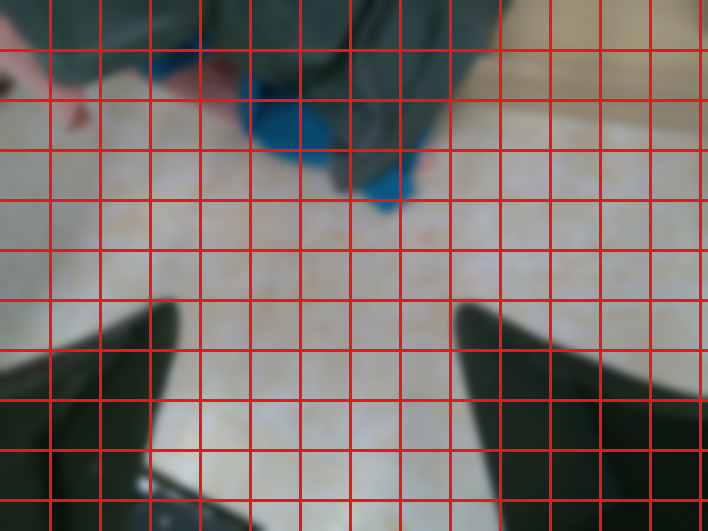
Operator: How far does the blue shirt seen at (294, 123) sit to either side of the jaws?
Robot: 2.8 cm to the left or so.
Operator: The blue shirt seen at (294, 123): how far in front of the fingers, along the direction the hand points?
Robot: 29.1 cm more.
